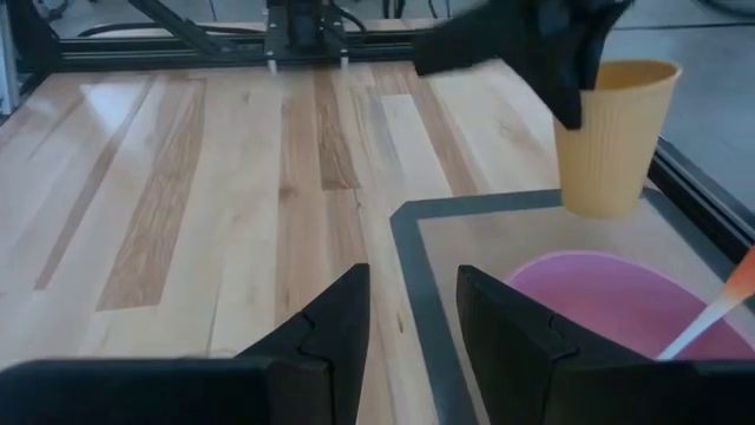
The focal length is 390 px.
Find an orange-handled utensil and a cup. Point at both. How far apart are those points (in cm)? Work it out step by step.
Orange-handled utensil: pixel (737, 291), depth ≈ 22.0 cm
Cup: pixel (606, 149), depth ≈ 25.1 cm
Gap in the image plane ≈ 10.4 cm
Depth gap = 25.1 - 22.0 = 3.1 cm
Straight-line distance = √(gap in the image plane² + depth gap²) = √(10.4² + 3.1²) = 10.9 cm
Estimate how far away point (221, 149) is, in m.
0.43
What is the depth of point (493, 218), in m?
0.37
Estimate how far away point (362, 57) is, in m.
0.59
